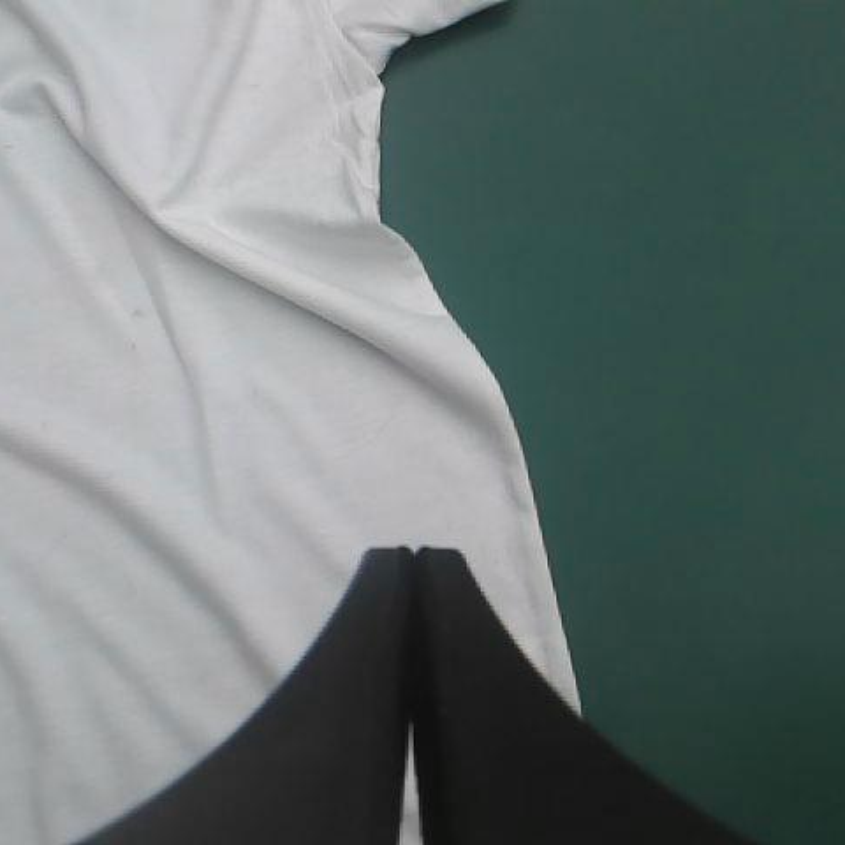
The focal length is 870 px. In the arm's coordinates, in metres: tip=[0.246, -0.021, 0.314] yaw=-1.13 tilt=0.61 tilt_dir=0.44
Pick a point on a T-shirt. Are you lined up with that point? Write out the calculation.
T-shirt: pixel (108, 442)
Spot straight below the gripper: (401, 604)
Offset right in the image: about -0.122 m
Offset up in the image: about 0.063 m
Image right, in the arm's axes = (cos(yaw), sin(yaw)) = (cos(-1.13), sin(-1.13)) = (0.427, -0.904)
Image up, in the arm's axes = (-sin(yaw), cos(yaw)) = (0.904, 0.427)
Move = offset right * image right + offset up * image up = -0.122 * (0.427, -0.904) + 0.063 * (0.904, 0.427) = (0.005, 0.137) m
Target = tip + move = (0.246, -0.021) + (0.005, 0.137) = (0.251, 0.116) m
Length of the move = sqrt(0.005^2 + 0.137^2) = 0.137 m
Lined up (within 0.02 m)? 0.137 >= 0.02, so no
